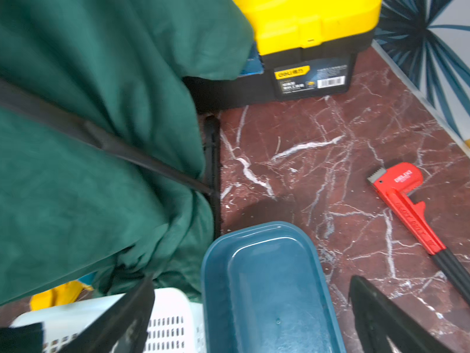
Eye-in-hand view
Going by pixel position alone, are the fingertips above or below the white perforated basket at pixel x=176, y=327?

The fingertips appear above the white perforated basket at pixel x=176, y=327 in the photo.

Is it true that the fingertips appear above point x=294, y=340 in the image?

Yes.

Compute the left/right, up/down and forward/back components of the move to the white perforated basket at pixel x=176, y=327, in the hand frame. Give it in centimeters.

9.0 centimetres left, 17.0 centimetres down and 7.1 centimetres forward, relative to the hand.

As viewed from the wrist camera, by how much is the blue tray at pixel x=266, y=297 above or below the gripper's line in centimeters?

20.6 centimetres down relative to the gripper axis.

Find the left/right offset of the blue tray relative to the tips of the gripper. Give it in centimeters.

Looks like 2.2 centimetres right.

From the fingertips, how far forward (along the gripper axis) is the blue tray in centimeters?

Close to 13.1 centimetres.

